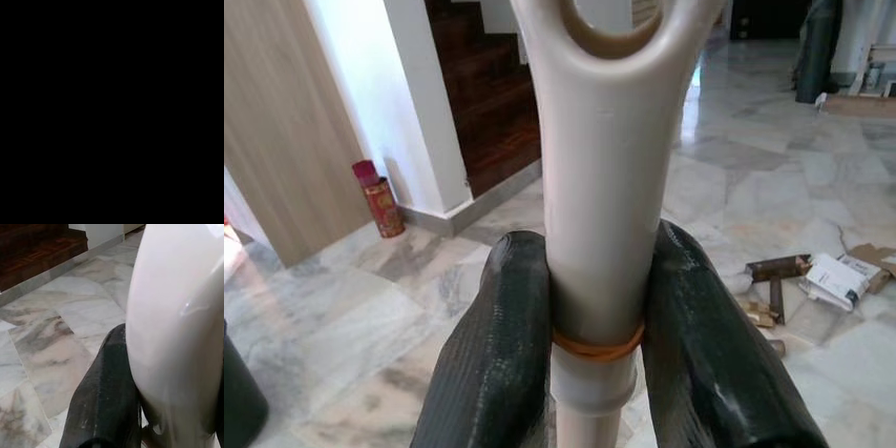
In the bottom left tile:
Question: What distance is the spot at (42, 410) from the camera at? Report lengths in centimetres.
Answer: 104.9 cm

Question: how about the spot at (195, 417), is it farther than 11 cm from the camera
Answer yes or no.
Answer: no

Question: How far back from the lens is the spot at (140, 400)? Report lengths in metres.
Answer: 0.063 m

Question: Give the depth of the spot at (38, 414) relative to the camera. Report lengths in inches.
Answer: 40.8 in

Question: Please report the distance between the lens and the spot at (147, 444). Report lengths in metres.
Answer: 0.073 m

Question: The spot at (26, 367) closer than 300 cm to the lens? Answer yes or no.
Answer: yes

